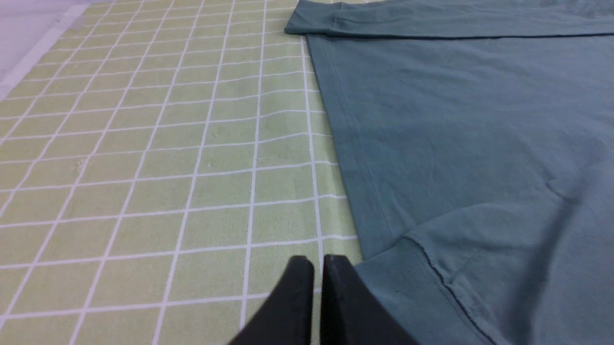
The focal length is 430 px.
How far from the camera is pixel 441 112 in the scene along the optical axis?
38.6 cm

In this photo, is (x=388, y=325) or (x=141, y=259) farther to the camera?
(x=141, y=259)

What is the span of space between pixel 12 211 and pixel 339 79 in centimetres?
30.7

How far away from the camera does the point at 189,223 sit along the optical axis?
304 millimetres

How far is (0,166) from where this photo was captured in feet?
1.21

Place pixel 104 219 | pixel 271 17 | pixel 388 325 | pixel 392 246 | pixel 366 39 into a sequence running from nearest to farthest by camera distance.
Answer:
pixel 388 325 < pixel 392 246 < pixel 104 219 < pixel 366 39 < pixel 271 17

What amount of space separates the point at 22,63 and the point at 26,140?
18.5cm

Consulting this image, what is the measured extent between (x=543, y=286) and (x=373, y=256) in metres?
0.10

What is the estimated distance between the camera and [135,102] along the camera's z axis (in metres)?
0.43

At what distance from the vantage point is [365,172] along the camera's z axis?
33.0 cm

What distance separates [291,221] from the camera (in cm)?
29.8

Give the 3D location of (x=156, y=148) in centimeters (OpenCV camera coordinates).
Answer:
(-13.1, -2.6, 37.3)

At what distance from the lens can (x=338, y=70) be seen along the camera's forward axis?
45.8cm

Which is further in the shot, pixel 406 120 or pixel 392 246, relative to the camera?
pixel 406 120

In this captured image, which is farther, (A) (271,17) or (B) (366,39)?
(A) (271,17)

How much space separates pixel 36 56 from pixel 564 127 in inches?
22.94

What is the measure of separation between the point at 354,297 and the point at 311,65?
0.41m

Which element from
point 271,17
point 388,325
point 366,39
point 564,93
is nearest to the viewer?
point 388,325

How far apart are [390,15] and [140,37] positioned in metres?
0.32

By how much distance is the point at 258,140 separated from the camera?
37.3 centimetres

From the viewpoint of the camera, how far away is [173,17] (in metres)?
0.60

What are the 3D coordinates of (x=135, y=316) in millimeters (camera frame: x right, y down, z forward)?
(-100, 80, 251)

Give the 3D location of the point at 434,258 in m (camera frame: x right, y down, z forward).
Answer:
(0.077, 0.050, 0.266)
